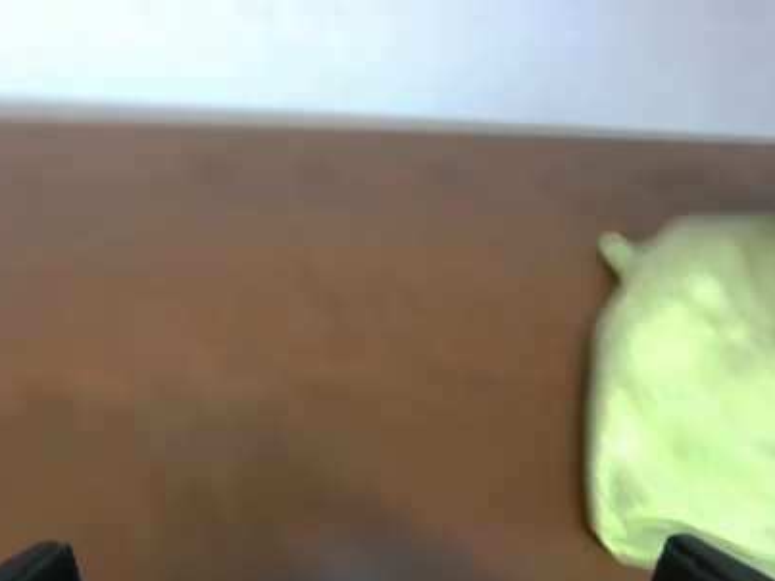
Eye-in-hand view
the cloth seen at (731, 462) offset left or right of the gripper (cm; use signs: + is right): 18.0
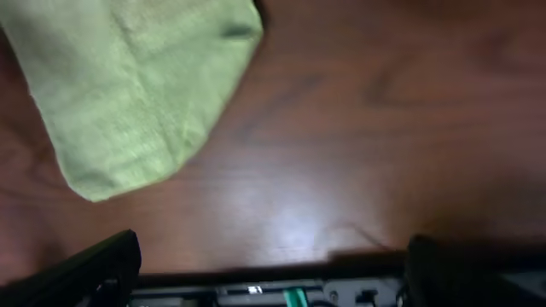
the cloth seen at (133, 63) offset left or right of the gripper (cm; use signs: + is right): -15.3
